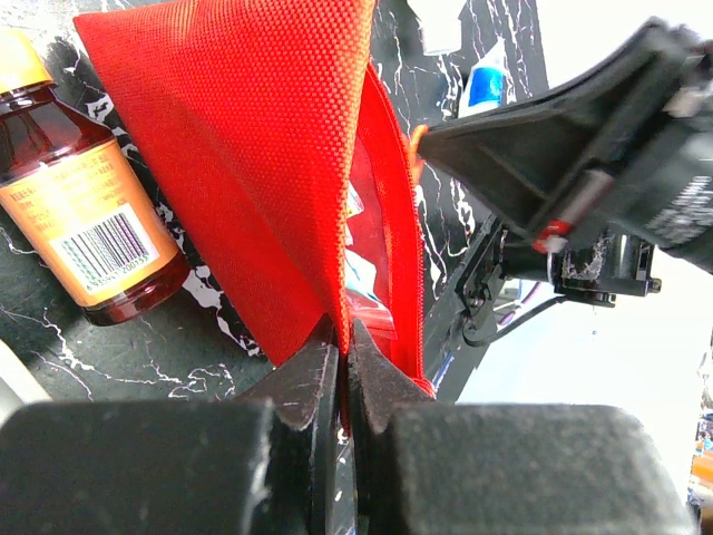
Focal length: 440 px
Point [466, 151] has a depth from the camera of 22.9 cm.
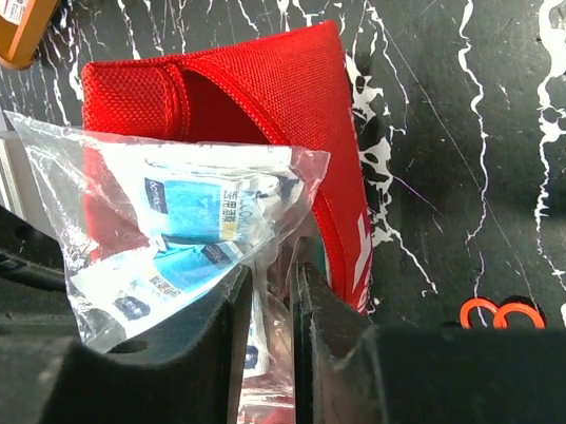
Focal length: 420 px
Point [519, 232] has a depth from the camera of 20.4 cm.
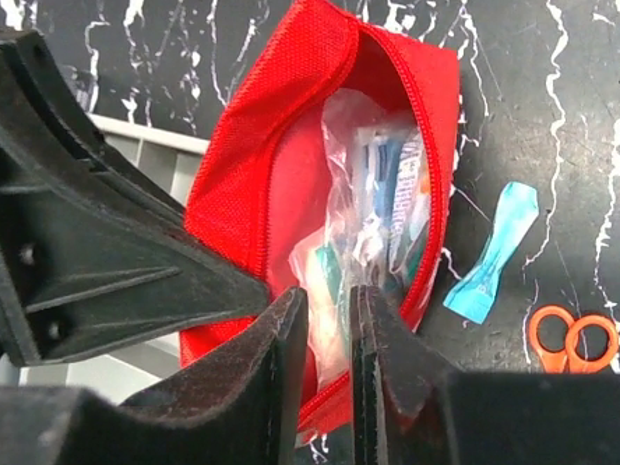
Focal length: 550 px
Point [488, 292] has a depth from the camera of 28.3 cm.
